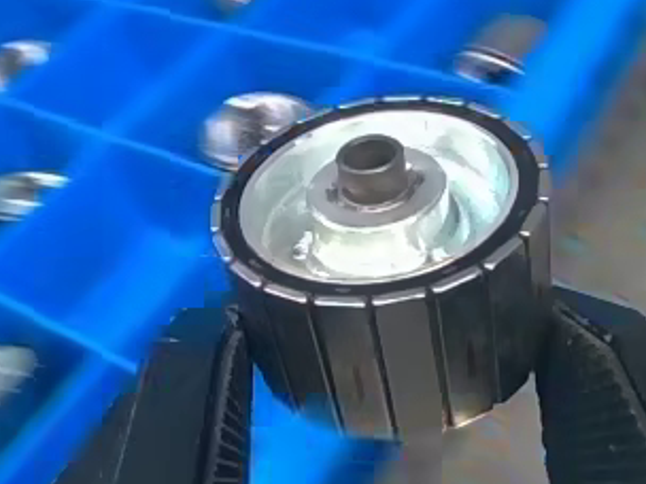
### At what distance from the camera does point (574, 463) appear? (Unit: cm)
8

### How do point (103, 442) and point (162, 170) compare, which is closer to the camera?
point (103, 442)

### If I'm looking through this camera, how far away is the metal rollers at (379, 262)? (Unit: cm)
8

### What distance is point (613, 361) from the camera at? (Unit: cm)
8

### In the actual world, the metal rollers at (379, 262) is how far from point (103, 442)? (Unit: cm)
3

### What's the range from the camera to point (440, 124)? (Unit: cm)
10

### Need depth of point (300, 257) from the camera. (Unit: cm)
9

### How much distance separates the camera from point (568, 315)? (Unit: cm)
9

